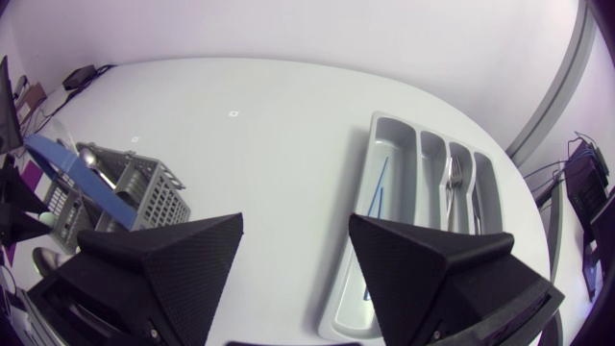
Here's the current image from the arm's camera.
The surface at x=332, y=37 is 9 cm above the table.
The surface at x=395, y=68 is 3 cm above the table.
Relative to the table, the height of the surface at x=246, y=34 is 7 cm.
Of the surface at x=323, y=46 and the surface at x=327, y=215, the surface at x=327, y=215 is lower.
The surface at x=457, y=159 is 3 cm above the table.
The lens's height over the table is 29 cm.
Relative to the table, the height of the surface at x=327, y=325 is 3 cm.
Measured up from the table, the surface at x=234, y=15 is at 14 cm.
